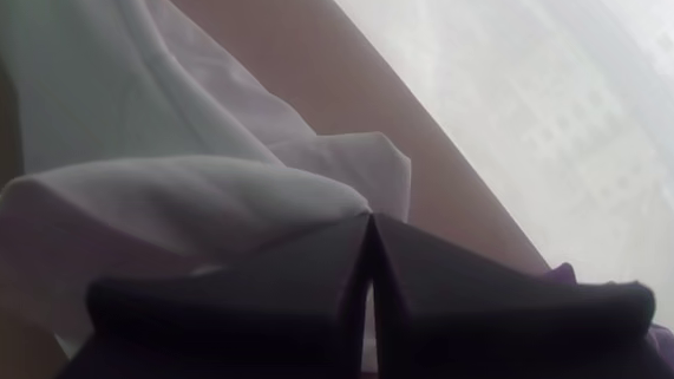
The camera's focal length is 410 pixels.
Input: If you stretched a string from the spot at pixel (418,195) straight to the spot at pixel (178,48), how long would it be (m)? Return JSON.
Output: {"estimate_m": 0.274}
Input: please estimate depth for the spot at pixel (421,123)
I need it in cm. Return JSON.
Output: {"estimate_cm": 45.2}
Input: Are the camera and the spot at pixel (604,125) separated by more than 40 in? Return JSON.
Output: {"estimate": false}
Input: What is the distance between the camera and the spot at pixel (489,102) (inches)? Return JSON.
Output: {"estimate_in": 24.2}
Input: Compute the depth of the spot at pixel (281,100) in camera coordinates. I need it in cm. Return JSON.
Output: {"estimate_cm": 36.2}
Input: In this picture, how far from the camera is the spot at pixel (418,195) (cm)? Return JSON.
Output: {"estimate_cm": 40.4}
